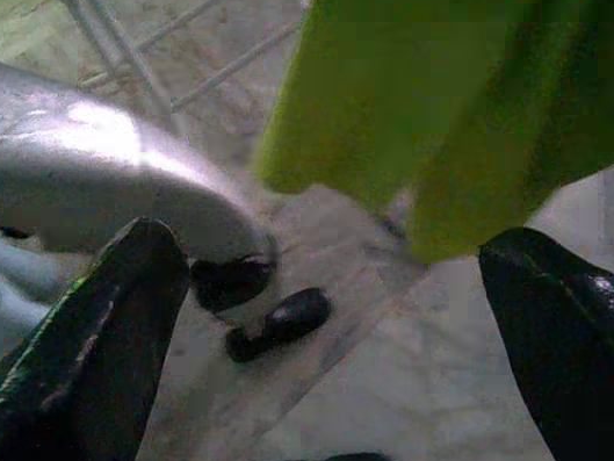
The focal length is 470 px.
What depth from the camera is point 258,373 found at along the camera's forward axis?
73.1 centimetres

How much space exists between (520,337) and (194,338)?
2.440 feet

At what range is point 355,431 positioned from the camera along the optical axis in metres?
0.666

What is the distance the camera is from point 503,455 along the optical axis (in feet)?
2.023

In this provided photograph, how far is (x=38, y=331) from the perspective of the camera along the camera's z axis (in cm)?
6.5

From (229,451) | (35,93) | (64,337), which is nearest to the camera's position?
(64,337)

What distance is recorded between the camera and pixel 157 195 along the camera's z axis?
11.90 inches

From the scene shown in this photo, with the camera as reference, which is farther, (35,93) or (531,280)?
(35,93)

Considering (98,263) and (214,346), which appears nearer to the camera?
(98,263)

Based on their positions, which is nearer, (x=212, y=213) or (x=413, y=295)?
(x=212, y=213)

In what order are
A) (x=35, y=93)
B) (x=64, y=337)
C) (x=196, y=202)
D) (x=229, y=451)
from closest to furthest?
(x=64, y=337)
(x=35, y=93)
(x=196, y=202)
(x=229, y=451)

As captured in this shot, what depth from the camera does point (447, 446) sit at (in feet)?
2.081

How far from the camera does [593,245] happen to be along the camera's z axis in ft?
2.380

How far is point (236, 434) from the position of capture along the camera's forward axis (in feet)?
2.284

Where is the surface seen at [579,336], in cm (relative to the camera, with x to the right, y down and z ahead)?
(4.0, 1.6, 7.0)

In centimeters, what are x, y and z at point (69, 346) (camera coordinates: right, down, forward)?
(-3.1, 1.5, 6.1)

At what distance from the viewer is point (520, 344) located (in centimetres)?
8.7

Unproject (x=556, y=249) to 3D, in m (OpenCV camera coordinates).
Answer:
(0.044, 0.003, 0.083)

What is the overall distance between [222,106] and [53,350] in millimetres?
992

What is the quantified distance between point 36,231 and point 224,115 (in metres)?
0.750

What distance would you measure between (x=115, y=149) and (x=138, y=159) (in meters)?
0.015

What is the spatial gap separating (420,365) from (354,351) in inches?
3.87

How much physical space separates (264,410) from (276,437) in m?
0.042
